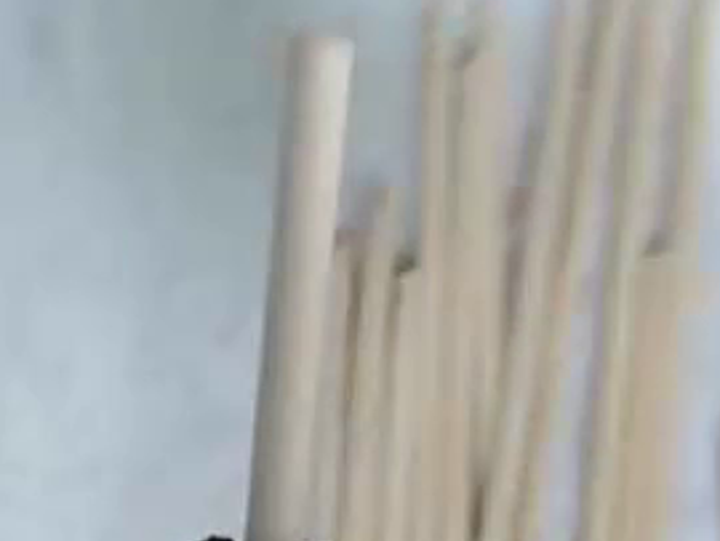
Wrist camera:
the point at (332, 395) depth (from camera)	21.0 cm.
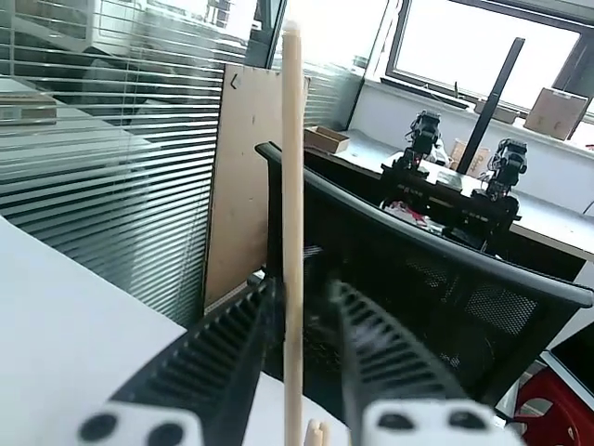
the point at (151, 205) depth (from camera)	104.1 cm.
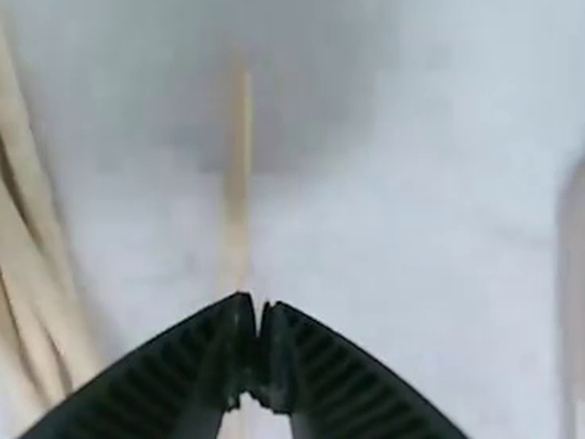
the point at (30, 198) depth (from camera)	14.3 cm.
